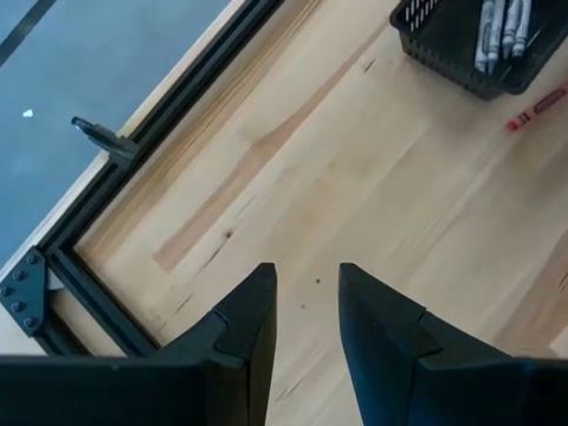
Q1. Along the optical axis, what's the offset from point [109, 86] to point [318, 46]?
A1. -1025 mm

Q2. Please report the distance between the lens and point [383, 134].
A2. 338 mm

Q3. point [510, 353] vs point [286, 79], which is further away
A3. point [286, 79]

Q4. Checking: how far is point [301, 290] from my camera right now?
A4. 331 mm

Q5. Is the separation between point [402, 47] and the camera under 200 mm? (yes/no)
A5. no

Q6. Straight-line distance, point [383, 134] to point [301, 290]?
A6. 154 mm

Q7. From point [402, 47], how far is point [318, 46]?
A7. 76 mm

